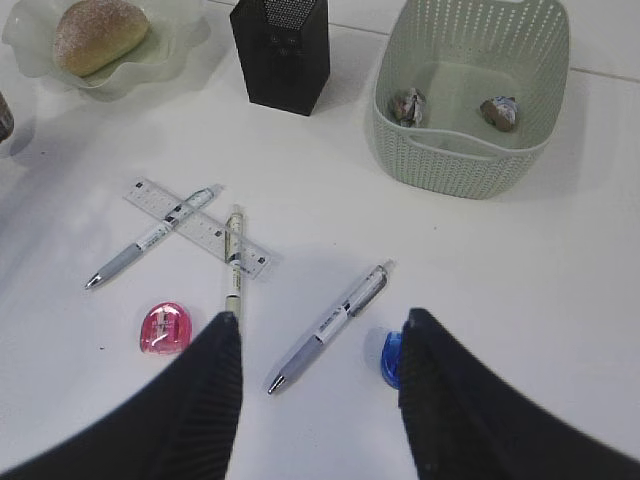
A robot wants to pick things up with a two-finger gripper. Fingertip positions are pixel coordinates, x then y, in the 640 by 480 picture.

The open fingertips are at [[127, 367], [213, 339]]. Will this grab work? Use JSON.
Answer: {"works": false, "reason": "slips"}

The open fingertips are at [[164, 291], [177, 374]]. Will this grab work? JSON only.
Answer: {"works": true}

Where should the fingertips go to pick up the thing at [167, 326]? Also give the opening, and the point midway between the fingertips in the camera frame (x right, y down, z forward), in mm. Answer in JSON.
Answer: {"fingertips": [[134, 363], [197, 304]], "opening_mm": 66, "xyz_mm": [-128, 93, 408]}

